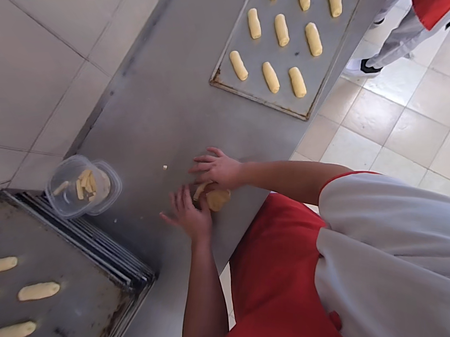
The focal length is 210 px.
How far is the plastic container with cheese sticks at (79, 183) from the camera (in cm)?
63.2
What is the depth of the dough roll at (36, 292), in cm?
47.7
